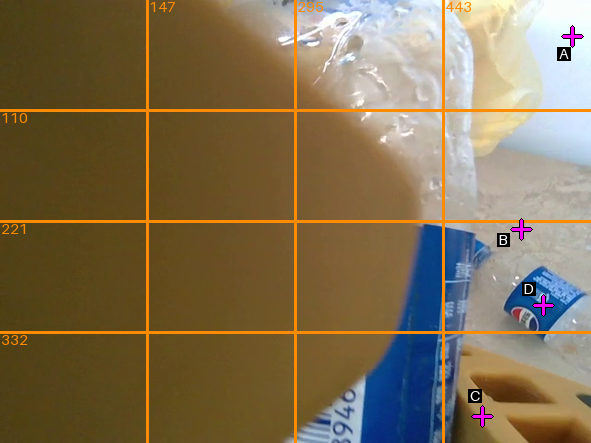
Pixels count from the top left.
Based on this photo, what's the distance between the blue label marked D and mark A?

351 millimeters.

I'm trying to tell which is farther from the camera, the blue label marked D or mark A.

Mark A.

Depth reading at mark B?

452 millimeters.

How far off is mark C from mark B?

467 millimeters.

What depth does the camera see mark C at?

60 millimeters.

